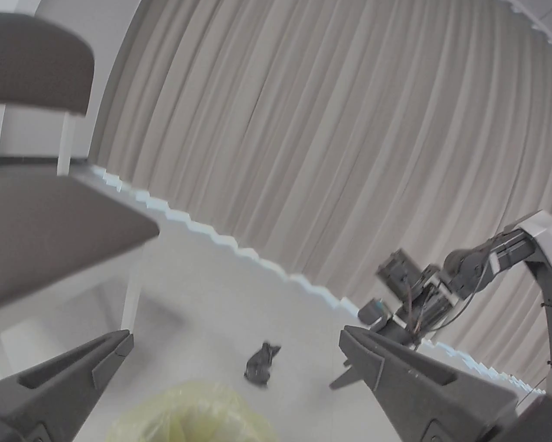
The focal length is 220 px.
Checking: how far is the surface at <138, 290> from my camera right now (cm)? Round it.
It's roughly 46 cm from the lens.
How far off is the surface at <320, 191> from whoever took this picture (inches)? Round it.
The depth is 57 in.
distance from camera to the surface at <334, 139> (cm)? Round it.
Maybe 141 cm.
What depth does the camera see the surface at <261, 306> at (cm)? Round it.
Approximately 110 cm.
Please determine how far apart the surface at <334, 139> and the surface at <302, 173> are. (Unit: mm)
It's about 307 mm.
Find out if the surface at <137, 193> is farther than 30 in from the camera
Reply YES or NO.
YES
